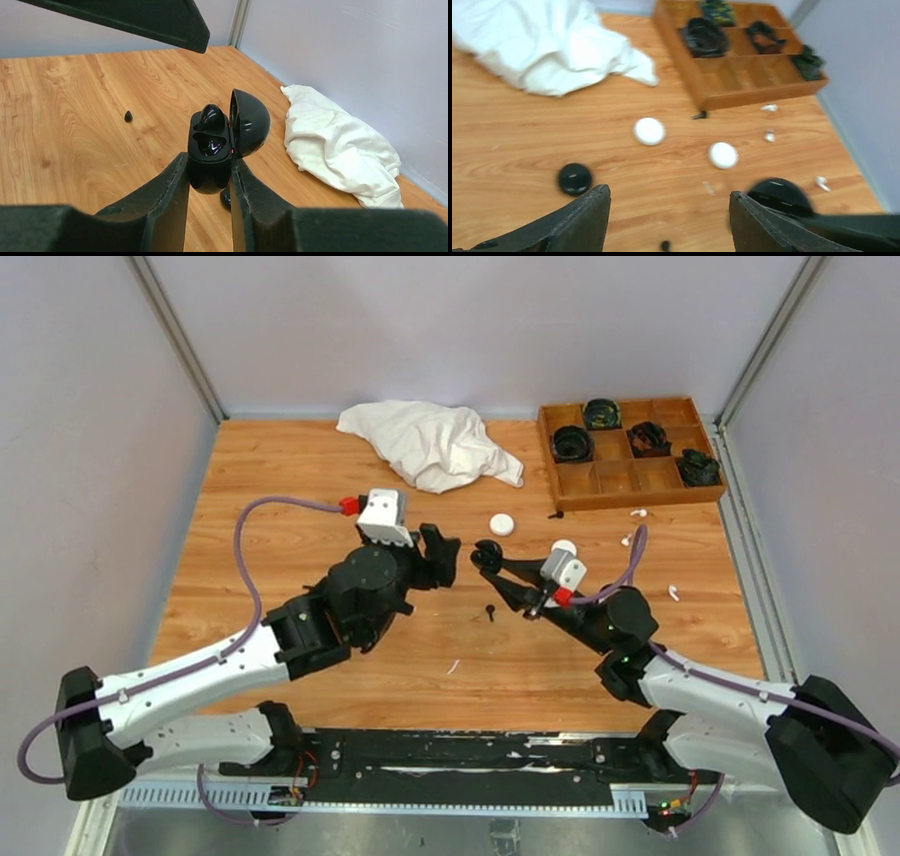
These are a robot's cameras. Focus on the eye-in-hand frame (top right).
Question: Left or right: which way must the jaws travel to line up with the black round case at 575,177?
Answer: From the hand's current position, the black round case at 575,177 is to the left.

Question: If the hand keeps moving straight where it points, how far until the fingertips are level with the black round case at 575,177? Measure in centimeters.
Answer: Along where the gripper points, the separation between its tips and the black round case at 575,177 is 14.7 cm.

